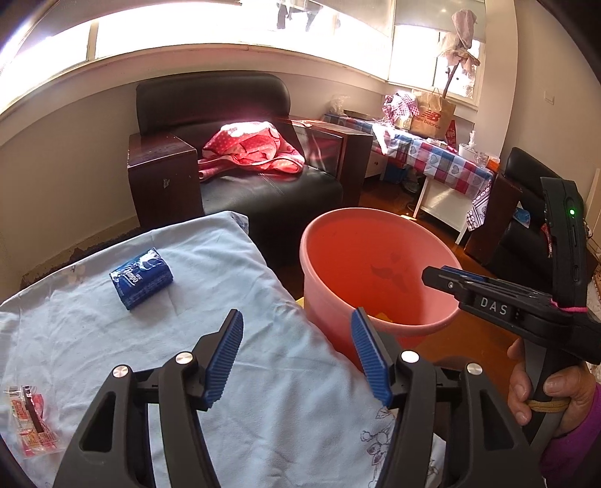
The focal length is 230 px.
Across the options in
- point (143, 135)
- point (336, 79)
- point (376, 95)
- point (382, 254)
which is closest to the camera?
point (382, 254)

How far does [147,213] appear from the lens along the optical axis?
0.485 meters

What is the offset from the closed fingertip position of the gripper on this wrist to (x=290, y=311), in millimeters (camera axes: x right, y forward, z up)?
(-8, 105, -23)

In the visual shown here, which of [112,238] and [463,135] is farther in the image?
[463,135]

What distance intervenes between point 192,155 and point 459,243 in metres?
1.550

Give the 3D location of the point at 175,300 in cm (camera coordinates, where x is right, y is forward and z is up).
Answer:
(-14.4, 24.1, -5.3)

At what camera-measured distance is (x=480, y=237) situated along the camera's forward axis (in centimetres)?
107.0

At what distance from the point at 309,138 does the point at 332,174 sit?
7.98 inches

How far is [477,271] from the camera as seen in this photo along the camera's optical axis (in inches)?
42.42

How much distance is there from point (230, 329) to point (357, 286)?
1.214 feet

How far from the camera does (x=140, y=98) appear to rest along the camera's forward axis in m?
0.647

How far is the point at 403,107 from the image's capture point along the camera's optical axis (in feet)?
4.274

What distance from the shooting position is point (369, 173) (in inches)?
68.82

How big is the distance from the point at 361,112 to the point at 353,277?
6.557 ft

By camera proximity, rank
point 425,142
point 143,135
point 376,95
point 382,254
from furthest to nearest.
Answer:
1. point 376,95
2. point 425,142
3. point 143,135
4. point 382,254

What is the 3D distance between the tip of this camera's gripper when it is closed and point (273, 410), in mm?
102

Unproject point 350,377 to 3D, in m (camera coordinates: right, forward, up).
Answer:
(0.046, 0.182, -0.108)

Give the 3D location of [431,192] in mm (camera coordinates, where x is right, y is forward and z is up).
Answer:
(874, 1306, 414)

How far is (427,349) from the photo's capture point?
0.726 metres

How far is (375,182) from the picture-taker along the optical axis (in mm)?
1886

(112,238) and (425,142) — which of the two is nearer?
(112,238)

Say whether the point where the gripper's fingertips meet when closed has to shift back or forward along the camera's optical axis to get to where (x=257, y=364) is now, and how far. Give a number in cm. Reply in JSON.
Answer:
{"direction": "forward", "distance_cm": 6.5}

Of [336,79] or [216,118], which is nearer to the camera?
[216,118]

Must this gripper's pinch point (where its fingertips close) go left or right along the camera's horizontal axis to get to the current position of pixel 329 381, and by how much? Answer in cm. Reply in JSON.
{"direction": "right", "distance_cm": 2.7}

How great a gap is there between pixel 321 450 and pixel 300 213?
73.6 cm

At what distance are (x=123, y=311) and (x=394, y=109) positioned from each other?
1843 mm

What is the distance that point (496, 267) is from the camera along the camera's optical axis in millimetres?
1029
